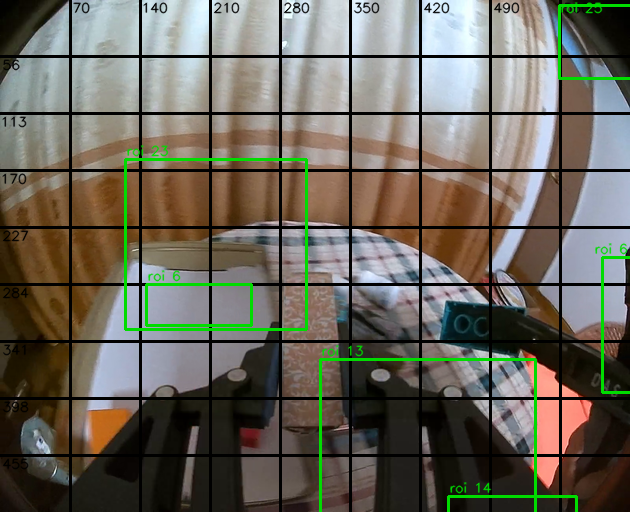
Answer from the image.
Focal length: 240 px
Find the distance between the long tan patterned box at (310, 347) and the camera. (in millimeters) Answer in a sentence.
Seen from the camera, the long tan patterned box at (310, 347) lies at a depth of 99 millimeters.
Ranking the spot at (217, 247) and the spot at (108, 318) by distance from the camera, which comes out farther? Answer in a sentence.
Between the spot at (108, 318) and the spot at (217, 247), the one that lies farther from the camera is the spot at (217, 247).
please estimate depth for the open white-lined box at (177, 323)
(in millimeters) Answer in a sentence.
From where the picture was taken, the open white-lined box at (177, 323) is about 233 millimeters away.
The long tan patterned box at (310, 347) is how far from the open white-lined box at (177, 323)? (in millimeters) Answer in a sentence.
Between the open white-lined box at (177, 323) and the long tan patterned box at (310, 347), the distance is 198 millimeters.
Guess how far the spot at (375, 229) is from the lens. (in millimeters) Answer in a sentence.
In this image, the depth of the spot at (375, 229) is roughly 588 millimeters.
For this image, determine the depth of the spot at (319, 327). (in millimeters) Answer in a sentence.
In camera coordinates, the spot at (319, 327) has a depth of 105 millimeters.
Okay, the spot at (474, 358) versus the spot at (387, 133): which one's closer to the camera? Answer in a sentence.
Between the spot at (474, 358) and the spot at (387, 133), the one more in the foreground is the spot at (474, 358).
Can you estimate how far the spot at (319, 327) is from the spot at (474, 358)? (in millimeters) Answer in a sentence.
In the real scene, the spot at (474, 358) and the spot at (319, 327) are separated by 271 millimeters, point to point.
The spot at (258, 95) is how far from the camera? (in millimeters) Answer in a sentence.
The distance between the lens and the spot at (258, 95) is 354 millimeters.
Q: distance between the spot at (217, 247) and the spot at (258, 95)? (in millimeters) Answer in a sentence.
distance from the spot at (217, 247) to the spot at (258, 95) is roughly 299 millimeters
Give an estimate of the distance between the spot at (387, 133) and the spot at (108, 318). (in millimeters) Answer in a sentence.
Measured point to point, the spot at (387, 133) and the spot at (108, 318) are 534 millimeters apart.
